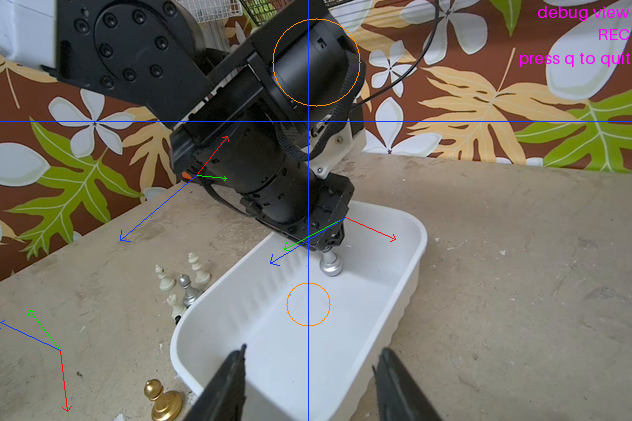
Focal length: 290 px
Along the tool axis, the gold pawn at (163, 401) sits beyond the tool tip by 3.5 in.
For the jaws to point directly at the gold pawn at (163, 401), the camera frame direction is down.
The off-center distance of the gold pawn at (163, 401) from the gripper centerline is 5.1 in left.
